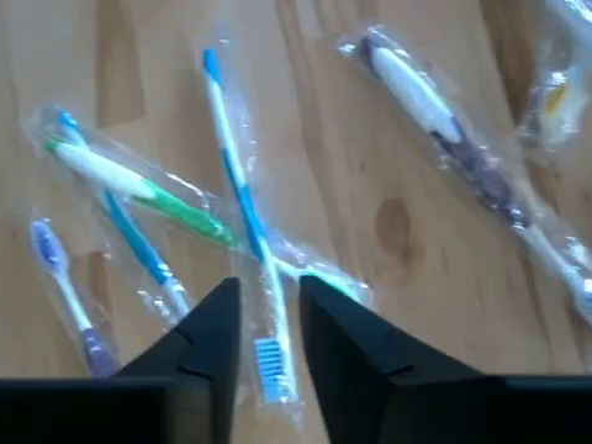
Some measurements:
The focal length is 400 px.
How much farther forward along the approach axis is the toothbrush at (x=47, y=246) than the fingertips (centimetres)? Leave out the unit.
10.8
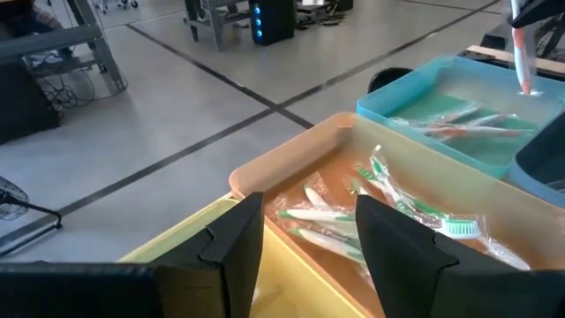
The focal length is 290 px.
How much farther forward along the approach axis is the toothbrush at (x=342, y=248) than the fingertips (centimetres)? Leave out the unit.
12.6
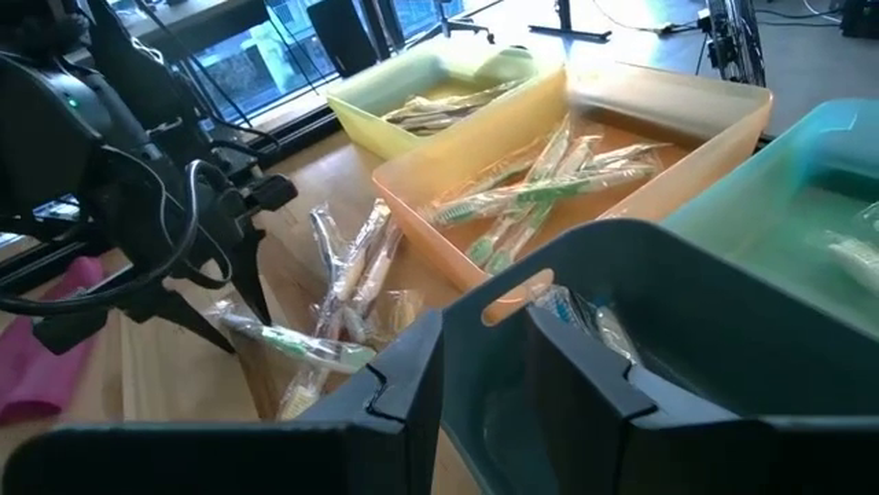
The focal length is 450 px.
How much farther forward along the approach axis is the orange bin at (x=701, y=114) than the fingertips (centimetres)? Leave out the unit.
28.5
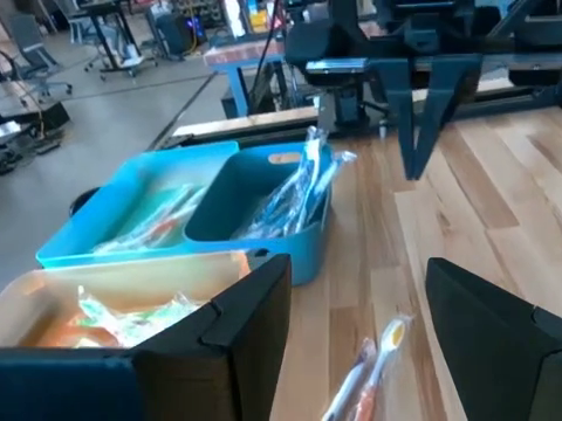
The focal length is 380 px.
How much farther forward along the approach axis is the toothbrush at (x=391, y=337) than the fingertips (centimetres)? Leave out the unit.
18.3
